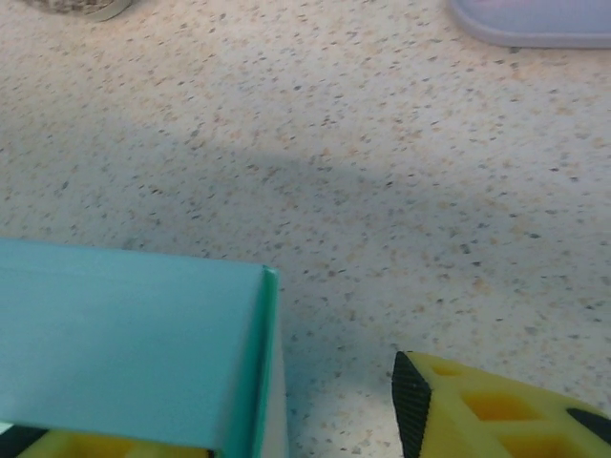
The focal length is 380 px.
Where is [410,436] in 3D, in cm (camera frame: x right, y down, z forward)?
(2.3, 4.5, 8.2)

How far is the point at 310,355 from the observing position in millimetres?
161

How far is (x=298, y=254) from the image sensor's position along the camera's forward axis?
17.6 cm

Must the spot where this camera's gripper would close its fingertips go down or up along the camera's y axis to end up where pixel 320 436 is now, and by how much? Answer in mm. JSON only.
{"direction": "down", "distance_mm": 48}

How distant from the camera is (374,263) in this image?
167 millimetres

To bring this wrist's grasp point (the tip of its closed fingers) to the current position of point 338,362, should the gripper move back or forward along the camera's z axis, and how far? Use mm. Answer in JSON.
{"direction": "forward", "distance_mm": 64}

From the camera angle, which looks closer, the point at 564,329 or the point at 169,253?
the point at 564,329

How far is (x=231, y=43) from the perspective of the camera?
0.226 metres

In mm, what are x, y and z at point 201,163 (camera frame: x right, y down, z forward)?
(-57, -38, 203)

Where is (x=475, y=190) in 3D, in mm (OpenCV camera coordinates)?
(76, -19, 167)

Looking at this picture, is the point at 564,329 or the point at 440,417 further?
the point at 564,329

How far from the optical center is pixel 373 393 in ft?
0.495

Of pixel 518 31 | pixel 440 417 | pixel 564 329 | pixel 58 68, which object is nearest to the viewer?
pixel 440 417

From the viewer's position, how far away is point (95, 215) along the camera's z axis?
0.684 ft

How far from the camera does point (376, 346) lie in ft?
0.511

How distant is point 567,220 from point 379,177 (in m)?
0.081

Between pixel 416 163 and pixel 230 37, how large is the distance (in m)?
0.141

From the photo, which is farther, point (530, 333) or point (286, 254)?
point (286, 254)

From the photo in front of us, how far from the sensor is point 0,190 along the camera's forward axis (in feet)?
0.755

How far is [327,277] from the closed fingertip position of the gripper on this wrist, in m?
0.078

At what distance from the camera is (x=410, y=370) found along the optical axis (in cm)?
7.9

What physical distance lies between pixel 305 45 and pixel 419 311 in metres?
0.159

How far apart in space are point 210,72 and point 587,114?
0.646 feet

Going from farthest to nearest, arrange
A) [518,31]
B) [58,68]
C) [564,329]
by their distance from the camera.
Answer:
[58,68] → [518,31] → [564,329]

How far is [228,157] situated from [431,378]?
0.522ft

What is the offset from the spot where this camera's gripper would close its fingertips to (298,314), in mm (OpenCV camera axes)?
(-5, 2, 74)

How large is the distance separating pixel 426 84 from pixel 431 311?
0.113 m
